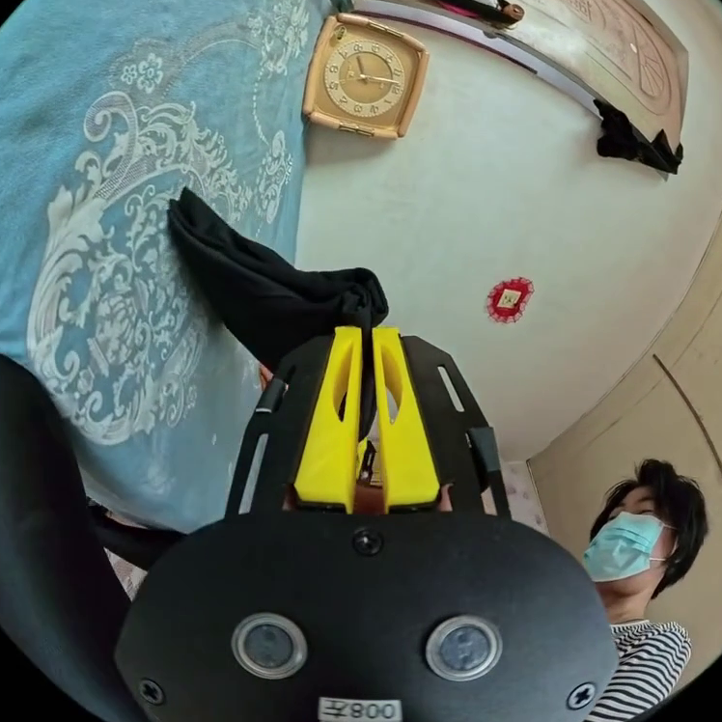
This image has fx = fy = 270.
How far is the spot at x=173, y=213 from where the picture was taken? 28.9 cm.
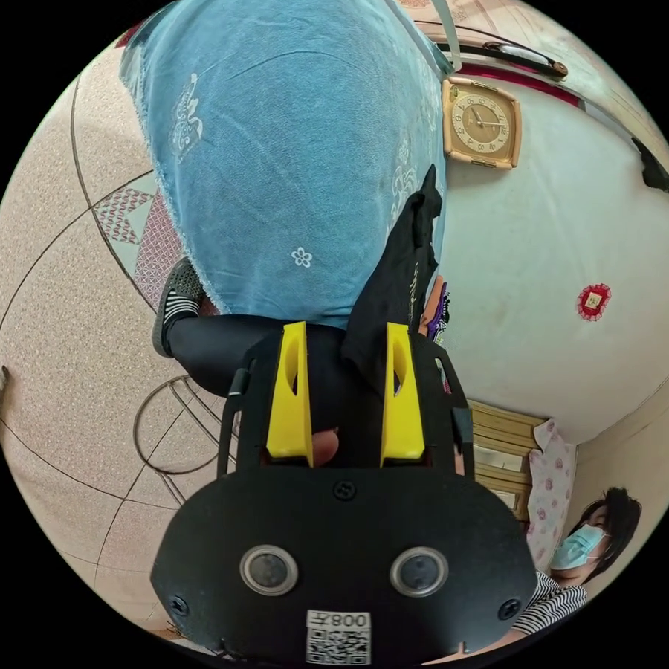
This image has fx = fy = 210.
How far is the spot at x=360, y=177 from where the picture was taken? 18.1 cm.
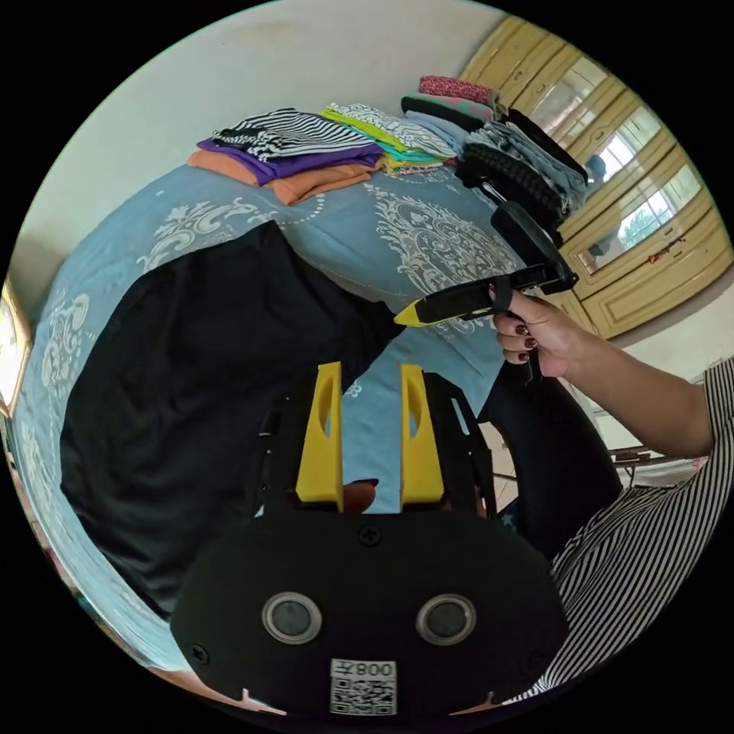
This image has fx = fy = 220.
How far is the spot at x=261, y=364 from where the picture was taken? 28.6 cm.
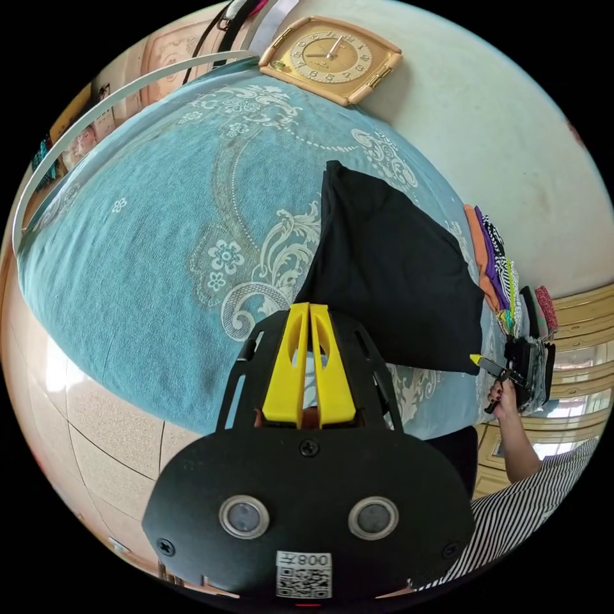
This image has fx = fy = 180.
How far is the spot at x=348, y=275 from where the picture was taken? 28.4 cm.
